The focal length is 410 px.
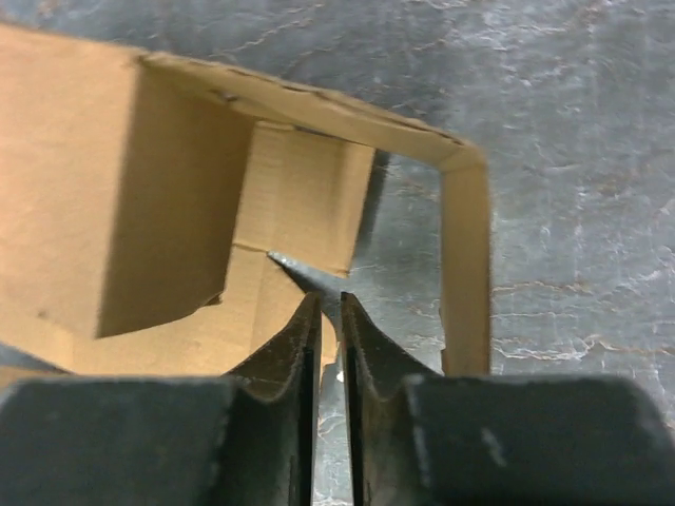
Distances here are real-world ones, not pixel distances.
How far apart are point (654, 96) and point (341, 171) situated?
119 millimetres

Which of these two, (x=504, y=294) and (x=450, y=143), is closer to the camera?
(x=450, y=143)

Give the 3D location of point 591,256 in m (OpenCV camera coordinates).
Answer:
(0.104, 0.001, 0.166)

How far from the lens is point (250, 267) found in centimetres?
19.3

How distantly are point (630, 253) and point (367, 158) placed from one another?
0.366 ft

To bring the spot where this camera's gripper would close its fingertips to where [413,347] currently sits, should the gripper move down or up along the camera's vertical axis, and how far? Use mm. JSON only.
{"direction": "down", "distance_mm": 25}

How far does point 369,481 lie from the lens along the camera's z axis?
6.6 cm

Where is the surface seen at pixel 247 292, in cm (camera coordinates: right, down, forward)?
(-4.2, 1.8, 19.6)

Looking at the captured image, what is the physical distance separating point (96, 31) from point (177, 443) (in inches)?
8.36

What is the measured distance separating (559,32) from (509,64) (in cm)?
1.9

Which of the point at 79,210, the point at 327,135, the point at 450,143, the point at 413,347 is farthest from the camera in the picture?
the point at 413,347

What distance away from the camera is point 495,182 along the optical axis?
16.6 centimetres

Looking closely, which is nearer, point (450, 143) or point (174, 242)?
point (174, 242)

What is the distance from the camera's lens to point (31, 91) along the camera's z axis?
0.265 feet

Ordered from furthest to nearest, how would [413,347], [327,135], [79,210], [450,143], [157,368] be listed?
[157,368]
[413,347]
[327,135]
[450,143]
[79,210]

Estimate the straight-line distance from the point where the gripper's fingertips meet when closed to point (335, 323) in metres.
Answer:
0.047

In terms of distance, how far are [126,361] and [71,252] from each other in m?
0.151

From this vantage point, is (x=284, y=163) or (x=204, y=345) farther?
(x=204, y=345)

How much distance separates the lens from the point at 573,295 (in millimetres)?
171

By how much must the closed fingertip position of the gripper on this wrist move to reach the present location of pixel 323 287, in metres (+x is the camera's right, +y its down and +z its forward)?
(-0.003, -0.003, 0.041)

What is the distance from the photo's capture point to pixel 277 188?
181 mm

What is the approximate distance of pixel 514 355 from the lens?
0.182m

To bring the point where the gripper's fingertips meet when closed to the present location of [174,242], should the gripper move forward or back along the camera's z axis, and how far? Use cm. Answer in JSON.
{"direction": "back", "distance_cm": 4.7}

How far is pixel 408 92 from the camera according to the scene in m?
0.164

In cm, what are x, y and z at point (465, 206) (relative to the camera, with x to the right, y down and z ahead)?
(5.2, -1.9, 16.6)

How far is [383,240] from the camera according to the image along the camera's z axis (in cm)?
18.1
